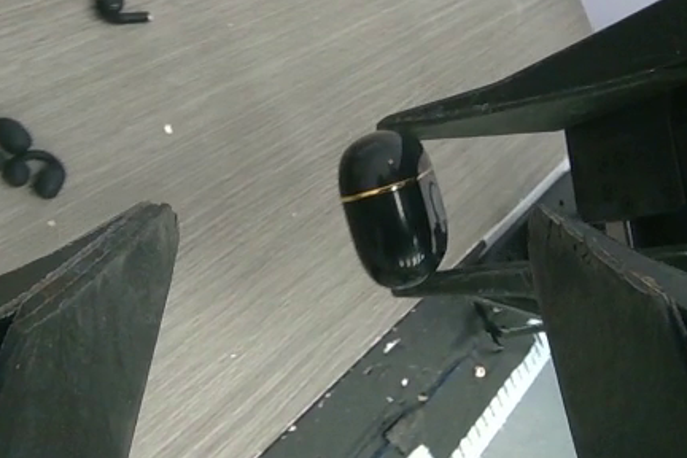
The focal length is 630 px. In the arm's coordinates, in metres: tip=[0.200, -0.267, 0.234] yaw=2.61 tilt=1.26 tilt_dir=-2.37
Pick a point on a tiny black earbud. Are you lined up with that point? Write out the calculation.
Tiny black earbud: at (107, 3)
Going straight down, the gripper lands at: (76, 273)
Gap right in the picture ~ -0.005 m, after correcting for the viewing angle (in raw pixels, the point is right of the landing spot)
Gap up in the picture ~ 0.142 m
Picture right, in the arm's axes = (cos(yaw), sin(yaw)) = (cos(2.61), sin(2.61)) = (-0.862, 0.507)
Picture up, in the arm's axes = (-sin(yaw), cos(yaw)) = (-0.507, -0.862)
Move = gap right * picture right + gap up * picture up = -0.005 * (-0.862, 0.507) + 0.142 * (-0.507, -0.862) = (-0.068, -0.125) m
Target = tip + move = (0.200, -0.267) + (-0.068, -0.125) = (0.132, -0.392) m
Length of the move = sqrt((-0.068)**2 + (-0.125)**2) = 0.142 m
Lined up (within 0.02 m)? 0.142 >= 0.02, so no
